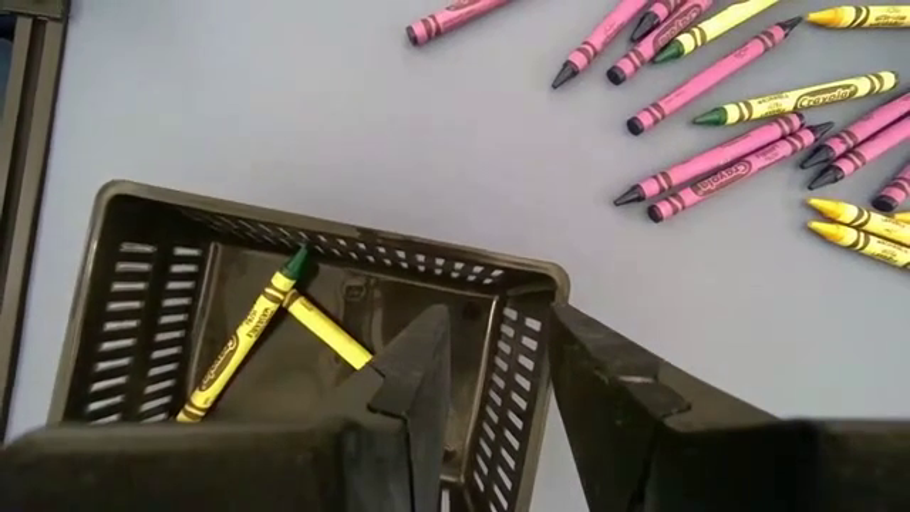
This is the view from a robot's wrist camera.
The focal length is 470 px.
Is it untrue that the yellow crayon at <248, 333> is not left of the purple crayon at <772, 154>?
Yes
From the camera's view, which side of the yellow crayon at <248, 333> should you push, left or right, to slide it toward the pink crayon at <785, 125>?
Left
For a loop over y counting down from height-1 in top-left-origin pixel coordinates, which is reached first, the pink crayon at <785, 125> or the yellow crayon at <248, 333>?
The yellow crayon
